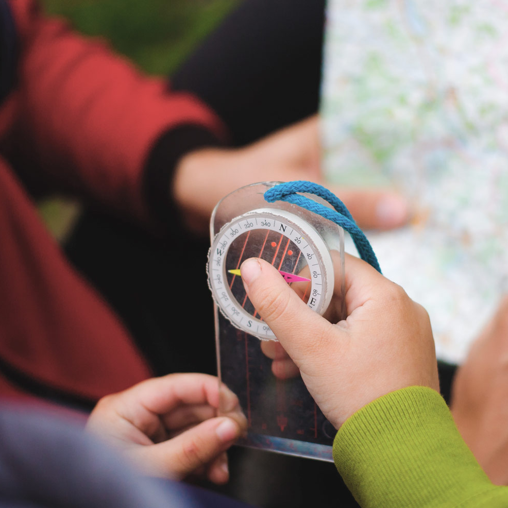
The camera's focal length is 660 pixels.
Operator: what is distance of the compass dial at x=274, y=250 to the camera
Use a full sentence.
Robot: The range from the camera to the compass dial at x=274, y=250 is 0.281 metres.
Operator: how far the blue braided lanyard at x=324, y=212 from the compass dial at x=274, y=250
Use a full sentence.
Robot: Going straight from the blue braided lanyard at x=324, y=212 to the compass dial at x=274, y=250 covers 0.027 metres.
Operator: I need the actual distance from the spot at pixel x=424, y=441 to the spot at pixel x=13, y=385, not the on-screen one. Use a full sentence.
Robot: As the crow flies, the spot at pixel x=424, y=441 to the spot at pixel x=13, y=385 is 0.271 metres.
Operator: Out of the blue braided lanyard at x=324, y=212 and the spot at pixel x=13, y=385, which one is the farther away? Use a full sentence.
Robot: As for the blue braided lanyard at x=324, y=212 and the spot at pixel x=13, y=385, the farther away is the spot at pixel x=13, y=385.
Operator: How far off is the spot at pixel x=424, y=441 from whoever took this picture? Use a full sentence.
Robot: The image puts the spot at pixel x=424, y=441 at a depth of 0.275 metres.
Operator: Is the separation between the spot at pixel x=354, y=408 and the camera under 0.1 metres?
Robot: no
